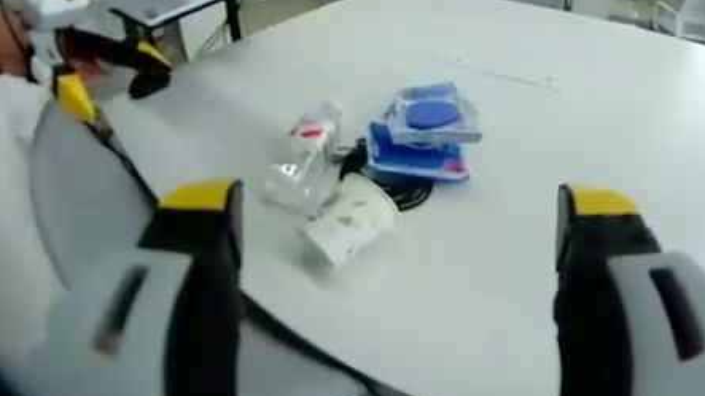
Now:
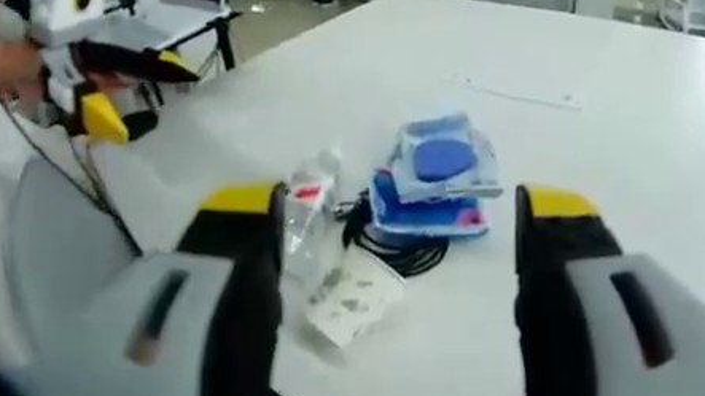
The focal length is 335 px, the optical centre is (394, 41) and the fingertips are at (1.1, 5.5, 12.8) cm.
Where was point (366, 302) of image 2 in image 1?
[360, 221]
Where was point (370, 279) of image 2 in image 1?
[364, 199]
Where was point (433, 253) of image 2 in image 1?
[419, 193]
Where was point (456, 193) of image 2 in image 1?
[442, 136]
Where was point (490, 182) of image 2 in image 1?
[472, 128]
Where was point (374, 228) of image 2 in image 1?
[368, 166]
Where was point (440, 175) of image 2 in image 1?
[429, 124]
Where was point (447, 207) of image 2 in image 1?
[434, 154]
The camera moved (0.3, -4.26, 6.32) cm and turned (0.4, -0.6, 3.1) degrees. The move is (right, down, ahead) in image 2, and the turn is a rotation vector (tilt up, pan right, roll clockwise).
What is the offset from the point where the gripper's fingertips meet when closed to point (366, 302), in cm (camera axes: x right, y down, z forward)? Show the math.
Match in image 1: (360, 221)
Lens distortion: too large to triangulate
Depth ~ 20.4 cm
Right of the camera ~ -2.2 cm
Down from the camera ~ 20.7 cm
From the fingertips = (right, down, depth) - fingertips = (-2.2, 20.7, 20.4) - (1.1, 5.5, 12.8) = (-3.3, 15.2, 7.6) cm
Between the fingers? no
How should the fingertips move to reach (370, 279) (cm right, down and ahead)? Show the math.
Match in image 1: (364, 199)
Lens distortion: too large to triangulate
Depth ~ 22.0 cm
Right of the camera ~ -2.0 cm
Down from the camera ~ 19.2 cm
From the fingertips = (right, down, depth) - fingertips = (-2.0, 19.2, 22.0) - (1.1, 5.5, 12.8) = (-3.1, 13.7, 9.2) cm
Between the fingers? no
